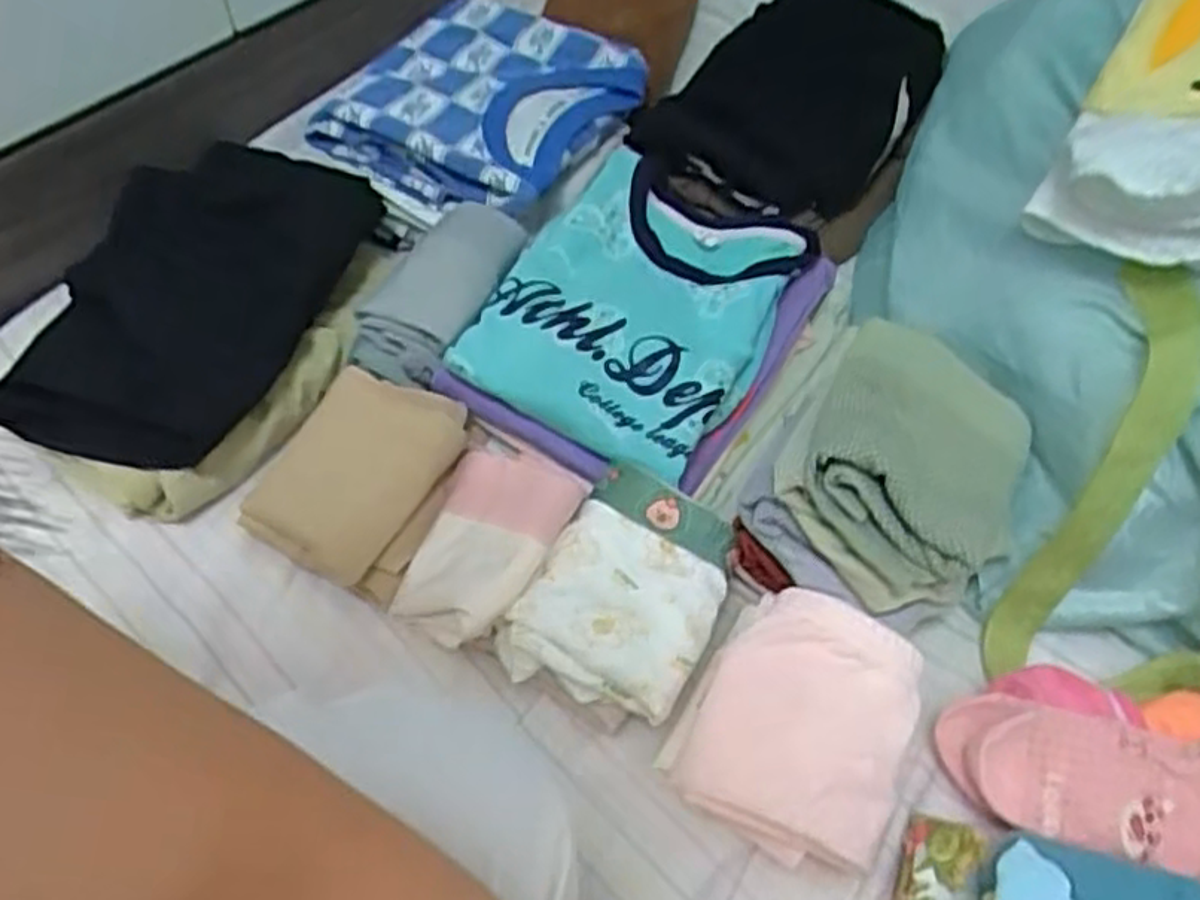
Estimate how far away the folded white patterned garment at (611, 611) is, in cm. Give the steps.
Edge pixels: (611, 507), (513, 682)
Physical size ≈ 9.5 cm
Size in the image = √((611 − 513)² + (682 − 507)²) = 201 px
Focal length ≈ 970 px
Distance = focal length × physical size ÷ size in the image = 970 × 9.5 ÷ 201 = 45.8 cm
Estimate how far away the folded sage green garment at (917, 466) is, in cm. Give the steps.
Edge pixels: (972, 369), (843, 583)
Physical size ≈ 11.8 cm
Size in the image = √((972 − 843)² + (583 − 369)²) = 250 px
Distance = focal length × physical size ÷ size in the image = 970 × 11.8 ÷ 250 = 45.8 cm
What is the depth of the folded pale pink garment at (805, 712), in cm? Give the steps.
Edge pixels: (875, 618), (749, 838)
Physical size ≈ 11.3 cm
Size in the image = √((875 − 749)² + (838 − 618)²) = 254 px
Distance = focal length × physical size ÷ size in the image = 970 × 11.3 ÷ 254 = 43.2 cm
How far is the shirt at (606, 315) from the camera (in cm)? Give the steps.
Edge pixels: (513, 263), (759, 375)
Physical size ≈ 15.7 cm
Size in the image = √((759 − 513)² + (375 − 263)²) = 270 px
Distance = focal length × physical size ÷ size in the image = 970 × 15.7 ÷ 270 = 56.4 cm
